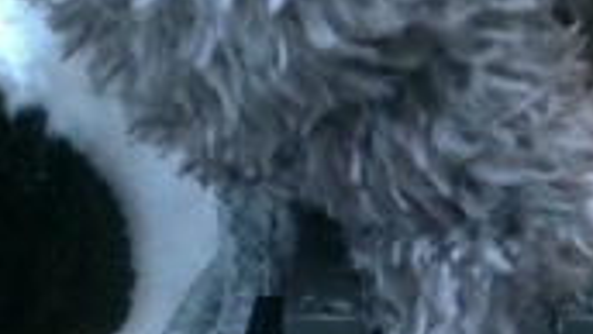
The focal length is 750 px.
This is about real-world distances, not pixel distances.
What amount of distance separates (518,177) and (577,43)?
0.048ft

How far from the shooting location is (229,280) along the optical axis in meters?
0.099

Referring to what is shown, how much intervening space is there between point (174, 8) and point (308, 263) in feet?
0.100

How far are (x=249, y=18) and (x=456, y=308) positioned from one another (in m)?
0.034

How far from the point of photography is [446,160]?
7.3 centimetres

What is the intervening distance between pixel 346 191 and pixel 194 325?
1.32 inches

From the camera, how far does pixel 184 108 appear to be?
0.073 m

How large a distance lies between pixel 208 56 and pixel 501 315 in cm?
3.8

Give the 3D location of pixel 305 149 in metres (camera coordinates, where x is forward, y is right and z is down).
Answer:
(0.078, 0.001, -0.002)

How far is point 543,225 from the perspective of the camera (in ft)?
0.239

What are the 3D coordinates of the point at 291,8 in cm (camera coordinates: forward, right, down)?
(6.8, 0.0, -1.4)

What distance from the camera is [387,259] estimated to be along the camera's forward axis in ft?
0.254

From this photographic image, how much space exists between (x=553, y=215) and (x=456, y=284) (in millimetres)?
12

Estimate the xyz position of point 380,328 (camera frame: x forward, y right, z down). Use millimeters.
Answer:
(77, 9, 17)

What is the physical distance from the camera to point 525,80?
7.1 centimetres

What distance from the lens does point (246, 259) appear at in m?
0.098

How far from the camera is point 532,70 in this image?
0.233 ft

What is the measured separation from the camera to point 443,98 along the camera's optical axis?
0.236 ft
